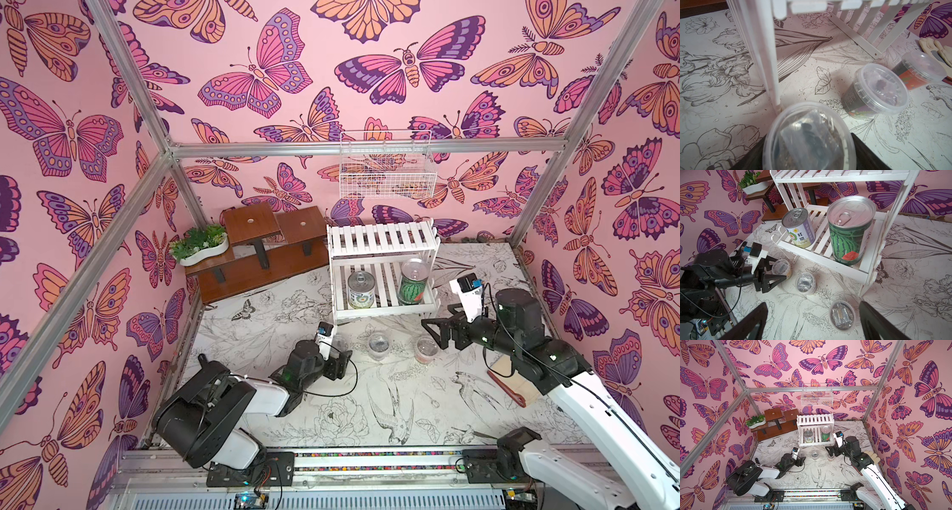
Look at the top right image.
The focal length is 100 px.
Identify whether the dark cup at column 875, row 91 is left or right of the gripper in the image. Right.
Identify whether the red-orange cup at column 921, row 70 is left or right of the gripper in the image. Right.
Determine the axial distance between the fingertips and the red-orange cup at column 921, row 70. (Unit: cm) 9.4 centimeters.
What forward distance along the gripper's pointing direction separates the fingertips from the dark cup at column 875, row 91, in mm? 41 millimeters.
